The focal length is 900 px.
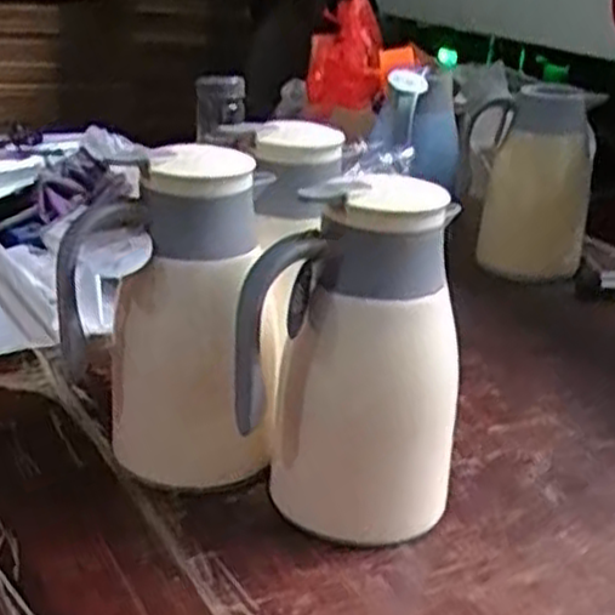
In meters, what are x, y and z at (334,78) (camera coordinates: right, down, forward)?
(0.043, -0.371, 1.484)

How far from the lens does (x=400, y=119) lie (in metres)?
1.16

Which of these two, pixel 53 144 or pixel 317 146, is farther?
pixel 53 144

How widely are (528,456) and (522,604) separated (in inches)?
7.58

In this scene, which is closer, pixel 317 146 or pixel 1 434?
pixel 1 434

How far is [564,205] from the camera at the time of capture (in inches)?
45.32

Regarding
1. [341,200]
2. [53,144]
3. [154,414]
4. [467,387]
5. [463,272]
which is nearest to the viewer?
[341,200]

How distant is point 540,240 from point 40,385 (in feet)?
2.12

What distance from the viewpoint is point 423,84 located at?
1211 millimetres

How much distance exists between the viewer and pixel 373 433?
25.21 inches

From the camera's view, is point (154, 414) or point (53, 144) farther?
point (53, 144)

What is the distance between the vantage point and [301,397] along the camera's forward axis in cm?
62.7

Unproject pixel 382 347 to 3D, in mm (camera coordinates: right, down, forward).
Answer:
(51, 28, 619)

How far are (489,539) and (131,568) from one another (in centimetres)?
26.4

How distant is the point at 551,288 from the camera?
1.15 metres

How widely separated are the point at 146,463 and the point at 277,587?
6.47 inches

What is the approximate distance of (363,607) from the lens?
1.944 ft

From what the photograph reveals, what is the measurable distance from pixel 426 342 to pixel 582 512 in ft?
0.70

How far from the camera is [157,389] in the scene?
689 mm

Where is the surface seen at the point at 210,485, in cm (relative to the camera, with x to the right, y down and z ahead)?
(-7.6, 13.9, 69.1)

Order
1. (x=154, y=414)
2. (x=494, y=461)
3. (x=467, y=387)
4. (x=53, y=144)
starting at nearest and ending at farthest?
(x=154, y=414)
(x=494, y=461)
(x=467, y=387)
(x=53, y=144)

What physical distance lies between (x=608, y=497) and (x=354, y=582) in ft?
0.80

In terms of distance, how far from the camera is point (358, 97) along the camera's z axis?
1.49 meters
